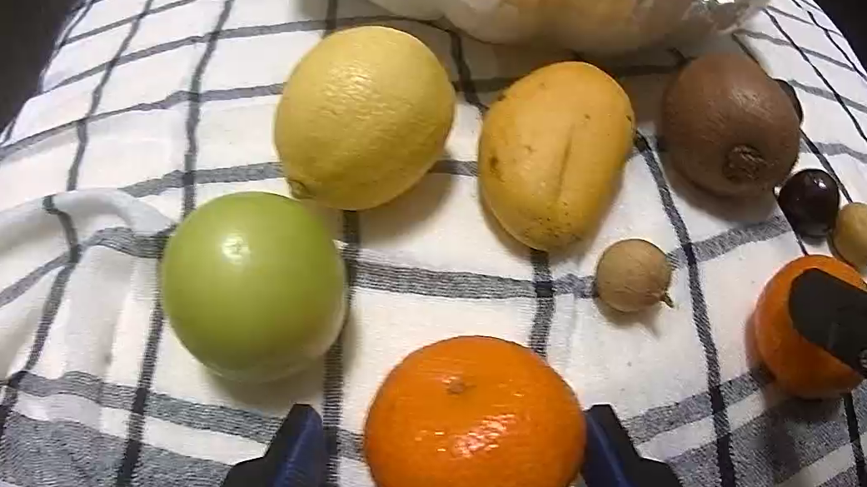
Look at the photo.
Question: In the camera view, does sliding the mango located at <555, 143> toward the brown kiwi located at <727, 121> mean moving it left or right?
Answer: right

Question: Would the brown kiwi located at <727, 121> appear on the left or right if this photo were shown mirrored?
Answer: left

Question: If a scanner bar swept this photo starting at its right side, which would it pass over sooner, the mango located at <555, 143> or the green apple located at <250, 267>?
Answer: the mango

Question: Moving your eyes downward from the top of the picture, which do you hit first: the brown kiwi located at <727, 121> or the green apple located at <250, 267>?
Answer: the brown kiwi

